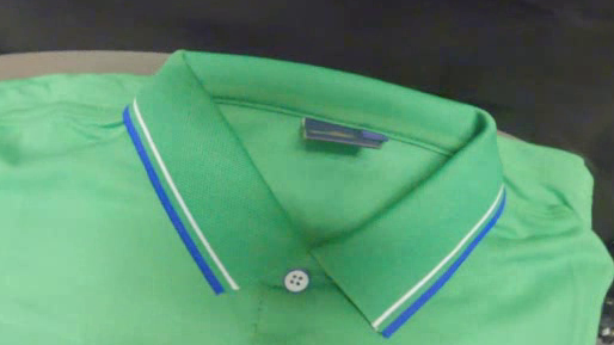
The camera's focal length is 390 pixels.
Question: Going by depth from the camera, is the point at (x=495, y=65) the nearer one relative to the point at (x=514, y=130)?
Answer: Yes

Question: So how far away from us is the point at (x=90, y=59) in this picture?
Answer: Approximately 559 millimetres

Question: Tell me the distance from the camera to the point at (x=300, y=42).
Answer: Approximately 577 millimetres

